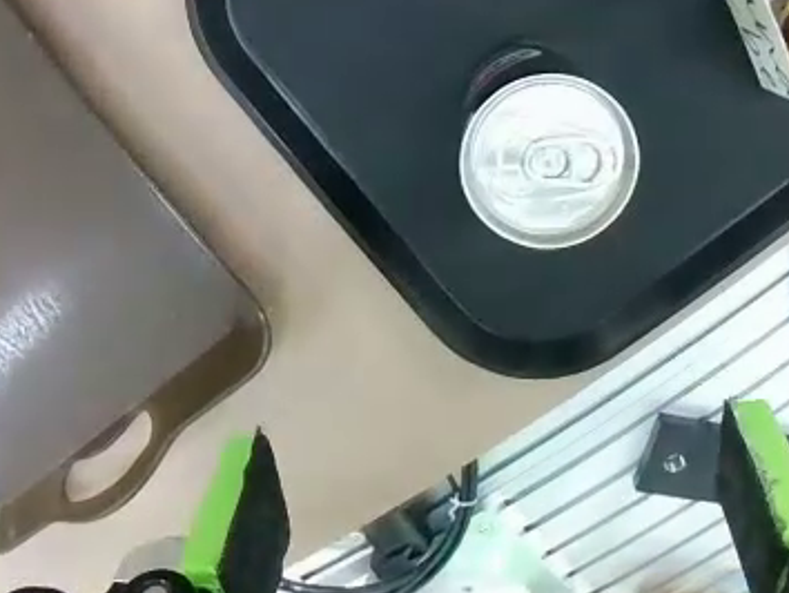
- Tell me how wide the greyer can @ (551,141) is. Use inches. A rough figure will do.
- 2 inches
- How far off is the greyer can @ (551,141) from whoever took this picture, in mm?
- 228 millimetres
